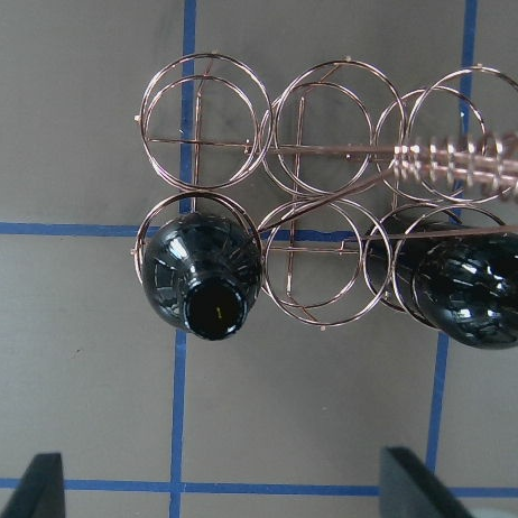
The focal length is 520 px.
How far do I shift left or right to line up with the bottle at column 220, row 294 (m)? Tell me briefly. Probably 0.004 m right.
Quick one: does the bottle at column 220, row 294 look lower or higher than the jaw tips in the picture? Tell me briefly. In the picture, the bottle at column 220, row 294 appears higher than the jaw tips.
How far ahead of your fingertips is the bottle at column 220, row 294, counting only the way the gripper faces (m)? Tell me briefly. Around 0.049 m forward.
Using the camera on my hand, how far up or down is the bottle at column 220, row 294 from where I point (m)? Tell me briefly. Shift 0.045 m up to line up.
